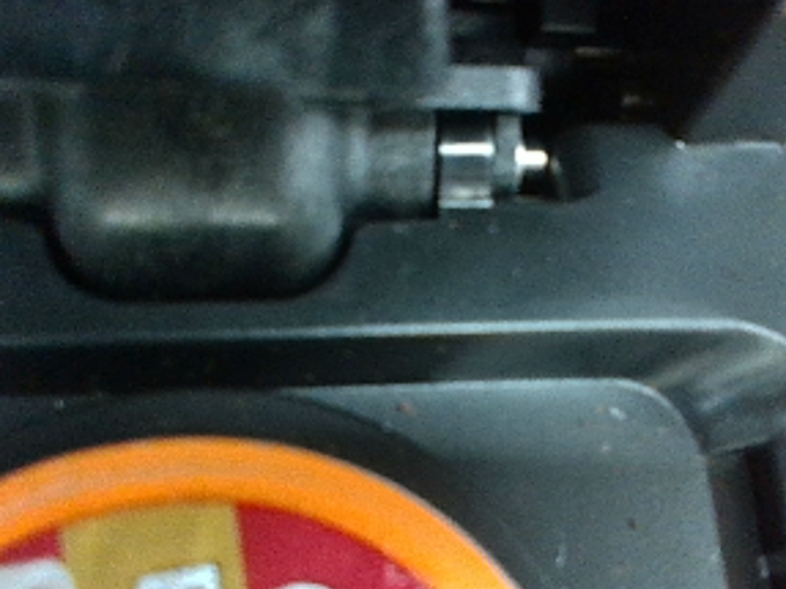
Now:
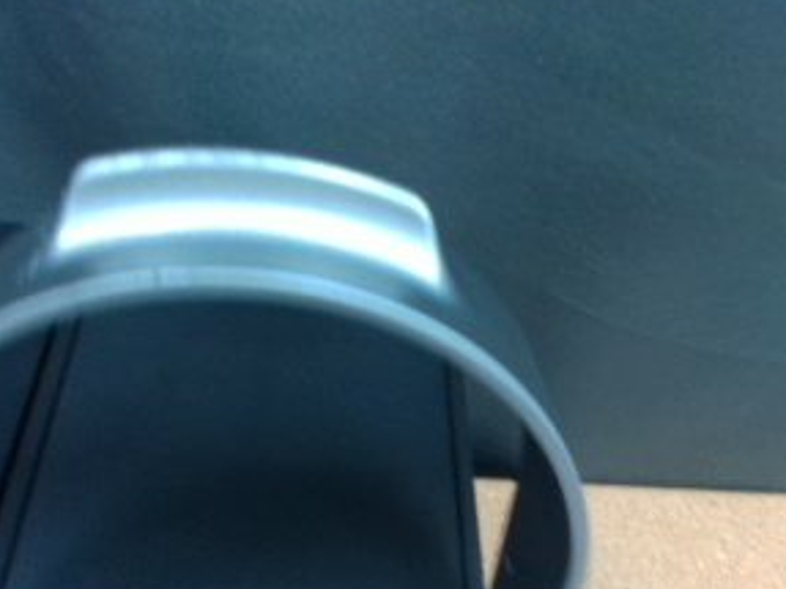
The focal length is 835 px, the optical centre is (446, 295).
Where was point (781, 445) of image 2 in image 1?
out of view
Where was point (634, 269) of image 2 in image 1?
out of view
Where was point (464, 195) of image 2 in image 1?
out of view
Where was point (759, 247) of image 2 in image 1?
out of view
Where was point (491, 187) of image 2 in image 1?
out of view
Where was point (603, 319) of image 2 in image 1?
out of view
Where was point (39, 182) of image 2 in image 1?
out of view
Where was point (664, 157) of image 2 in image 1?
out of view
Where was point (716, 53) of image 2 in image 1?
out of view
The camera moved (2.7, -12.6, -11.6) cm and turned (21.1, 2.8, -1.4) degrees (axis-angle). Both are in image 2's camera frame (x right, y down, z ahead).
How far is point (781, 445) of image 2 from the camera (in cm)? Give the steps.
Match in image 1: out of view, so can't triangulate
Estimated depth: about 55.6 cm
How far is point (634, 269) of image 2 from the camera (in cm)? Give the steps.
Match in image 1: out of view, so can't triangulate
Estimated depth: about 42.1 cm
